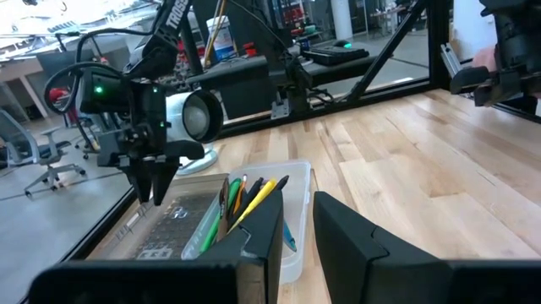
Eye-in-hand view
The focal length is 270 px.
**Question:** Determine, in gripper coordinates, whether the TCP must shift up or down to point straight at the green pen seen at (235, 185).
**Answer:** Down.

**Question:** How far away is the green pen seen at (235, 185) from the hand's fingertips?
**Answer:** Roughly 303 mm.

